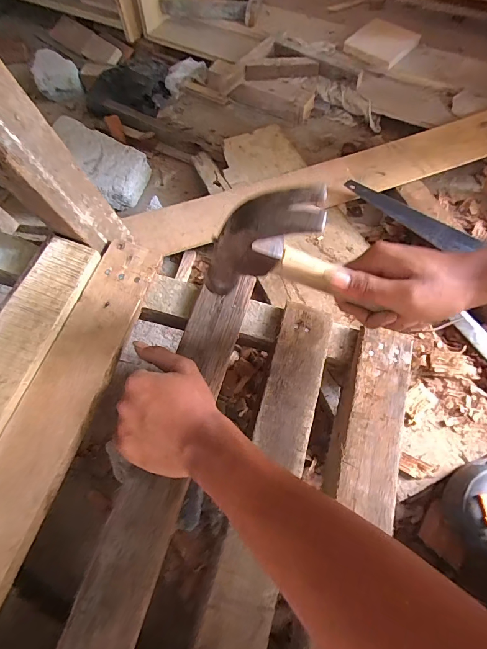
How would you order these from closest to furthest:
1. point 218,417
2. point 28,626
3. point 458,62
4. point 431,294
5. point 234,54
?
point 431,294 → point 218,417 → point 28,626 → point 458,62 → point 234,54

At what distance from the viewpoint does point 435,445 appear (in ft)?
1.414

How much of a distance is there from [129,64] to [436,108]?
625 millimetres

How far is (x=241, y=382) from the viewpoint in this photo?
1.625 feet

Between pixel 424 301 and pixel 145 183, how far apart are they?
577mm

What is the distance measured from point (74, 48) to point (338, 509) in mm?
1148

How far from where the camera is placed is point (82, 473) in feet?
1.509

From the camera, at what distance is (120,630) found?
274 mm

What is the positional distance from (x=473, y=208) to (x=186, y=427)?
632mm

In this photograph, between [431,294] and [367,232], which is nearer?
[431,294]

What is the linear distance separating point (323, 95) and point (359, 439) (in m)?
0.688

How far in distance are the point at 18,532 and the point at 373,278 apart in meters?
0.351

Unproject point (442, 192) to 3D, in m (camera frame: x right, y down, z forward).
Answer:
(0.362, -0.241, 0.644)

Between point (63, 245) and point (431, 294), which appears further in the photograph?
point (63, 245)

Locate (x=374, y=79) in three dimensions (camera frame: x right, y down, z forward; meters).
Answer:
(0.267, -0.501, 0.723)

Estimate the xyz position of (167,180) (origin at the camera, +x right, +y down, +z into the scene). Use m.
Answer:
(-0.148, -0.279, 0.687)

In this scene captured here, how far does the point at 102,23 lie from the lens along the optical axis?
0.847 metres

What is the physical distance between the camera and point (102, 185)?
24.39 inches

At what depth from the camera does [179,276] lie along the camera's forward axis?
23.47 inches

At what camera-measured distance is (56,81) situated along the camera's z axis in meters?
0.772

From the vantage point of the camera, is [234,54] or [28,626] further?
[234,54]

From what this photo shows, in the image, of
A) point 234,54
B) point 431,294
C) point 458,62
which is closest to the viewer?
point 431,294

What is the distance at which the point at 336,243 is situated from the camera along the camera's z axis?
568 mm
